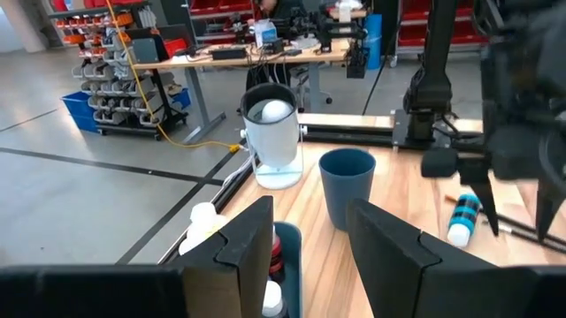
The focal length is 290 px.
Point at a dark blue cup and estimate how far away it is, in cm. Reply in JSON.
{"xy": [347, 164], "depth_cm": 48.0}
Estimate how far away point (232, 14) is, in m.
4.41
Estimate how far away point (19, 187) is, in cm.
237.7
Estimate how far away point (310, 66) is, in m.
2.39
